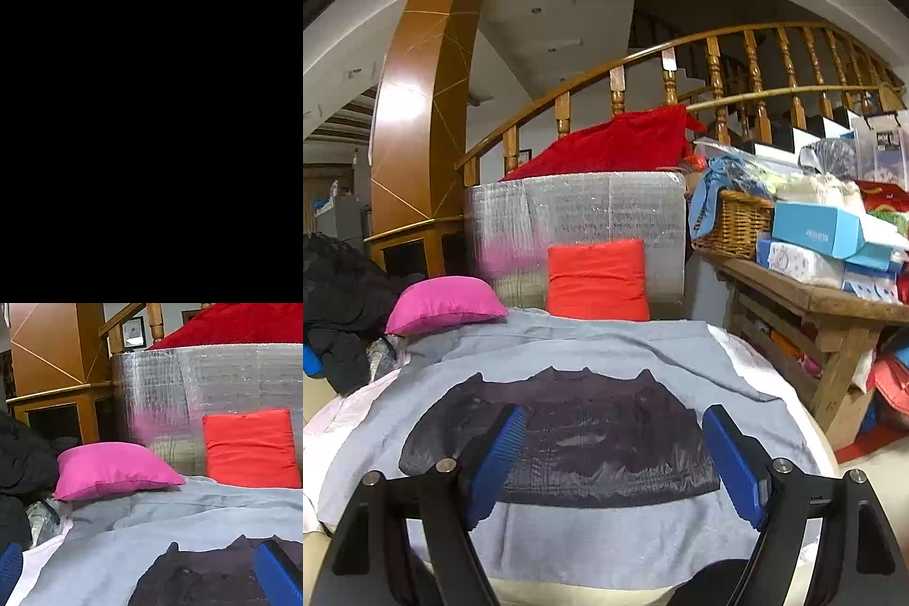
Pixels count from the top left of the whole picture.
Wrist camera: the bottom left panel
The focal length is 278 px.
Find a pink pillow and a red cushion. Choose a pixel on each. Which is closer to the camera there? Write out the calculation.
Pink pillow: pixel (111, 469), depth ≈ 84.7 cm
Red cushion: pixel (250, 448), depth ≈ 109.7 cm
Depths: 84.7 < 109.7
Closer to the camera: pink pillow
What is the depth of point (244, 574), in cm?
49.0
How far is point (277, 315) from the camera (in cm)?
103.0
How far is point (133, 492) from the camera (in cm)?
91.3
